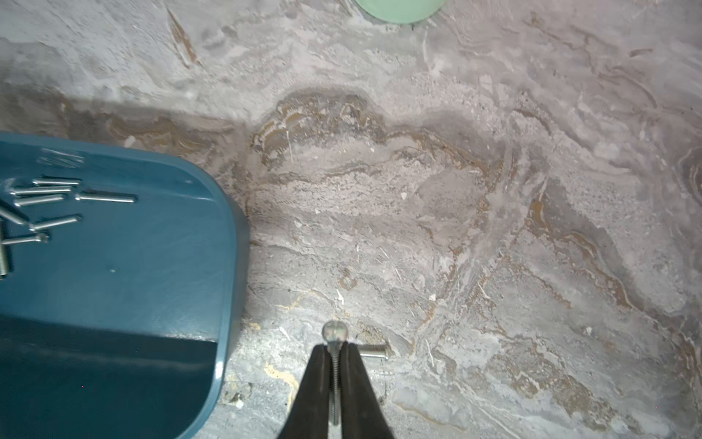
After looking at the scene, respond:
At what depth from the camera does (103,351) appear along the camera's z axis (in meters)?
0.202

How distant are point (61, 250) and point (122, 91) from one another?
135 mm

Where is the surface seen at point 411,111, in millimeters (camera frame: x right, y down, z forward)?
(67, -89, 222)

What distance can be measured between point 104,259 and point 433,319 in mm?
284

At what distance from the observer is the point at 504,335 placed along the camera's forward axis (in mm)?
218

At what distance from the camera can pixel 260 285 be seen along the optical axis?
211mm

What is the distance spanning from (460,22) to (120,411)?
0.396 m

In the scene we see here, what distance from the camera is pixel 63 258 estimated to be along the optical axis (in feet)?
0.669

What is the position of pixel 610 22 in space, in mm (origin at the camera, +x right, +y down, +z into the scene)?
(258, -171, 232)

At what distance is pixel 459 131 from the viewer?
8.77 inches

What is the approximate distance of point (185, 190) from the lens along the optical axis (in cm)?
20.8

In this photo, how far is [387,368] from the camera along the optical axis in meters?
0.213

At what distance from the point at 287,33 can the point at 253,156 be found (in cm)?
10.7

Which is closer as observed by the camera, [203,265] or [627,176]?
[203,265]

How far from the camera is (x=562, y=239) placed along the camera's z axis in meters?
0.223

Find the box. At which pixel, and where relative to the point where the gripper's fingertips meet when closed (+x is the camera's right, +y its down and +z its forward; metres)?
[114,284], offset (-0.186, 0.002, 0.109)
